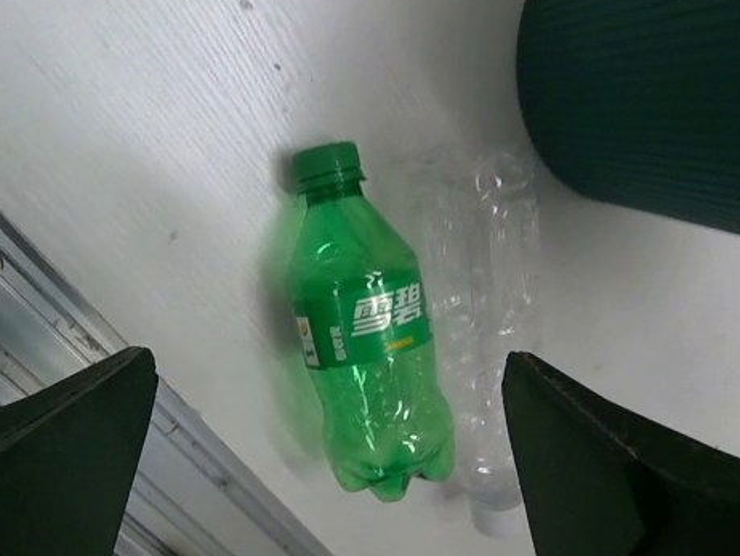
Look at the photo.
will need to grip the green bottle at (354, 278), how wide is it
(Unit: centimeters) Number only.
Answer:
5.7
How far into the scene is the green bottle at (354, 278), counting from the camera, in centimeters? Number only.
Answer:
26.7
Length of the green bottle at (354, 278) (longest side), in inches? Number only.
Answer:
6.3
